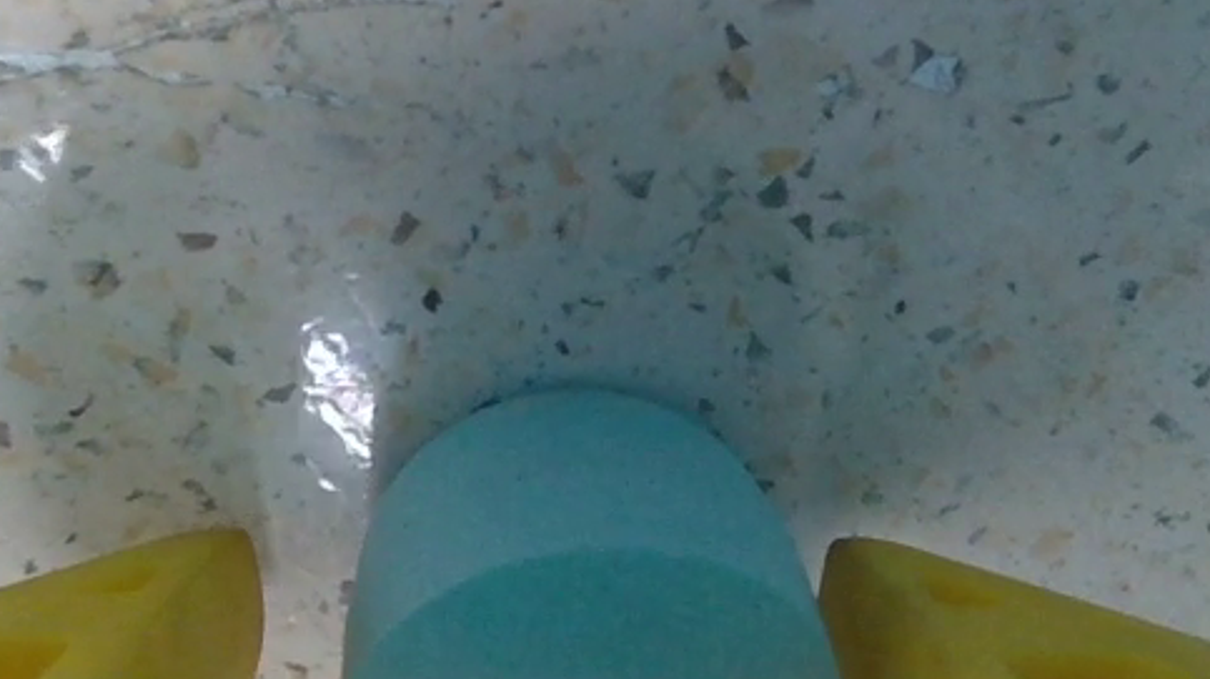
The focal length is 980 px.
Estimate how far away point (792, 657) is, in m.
0.068
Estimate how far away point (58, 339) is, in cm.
8.5
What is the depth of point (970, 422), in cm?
9.6
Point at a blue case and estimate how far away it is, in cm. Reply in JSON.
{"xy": [587, 620], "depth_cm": 6.6}
